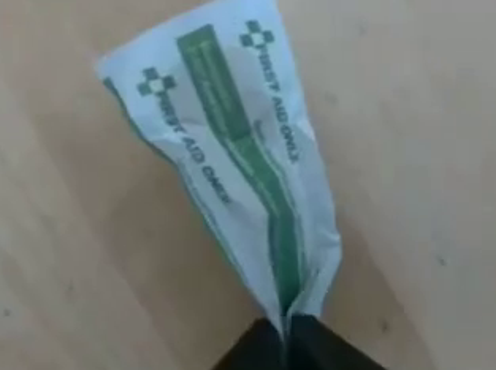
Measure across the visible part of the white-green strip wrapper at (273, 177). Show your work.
True size ≈ 5.6 cm
Opposite edges: (177, 18), (333, 277)
Size in the image = √((333 − 177)² + (277 − 18)²) = 302 px
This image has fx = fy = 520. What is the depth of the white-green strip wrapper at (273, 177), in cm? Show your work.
Distance from the camera = focal length × true size ÷ size in the image = 520 × 5.6 ÷ 302 = 9.6 cm
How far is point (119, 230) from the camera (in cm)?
10.2
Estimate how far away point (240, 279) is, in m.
0.101
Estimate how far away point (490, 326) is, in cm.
10.1
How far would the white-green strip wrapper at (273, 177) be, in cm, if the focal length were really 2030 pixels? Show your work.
Distance from the camera = focal length × true size ÷ size in the image = 2030 × 5.6 ÷ 302 = 37.6 cm
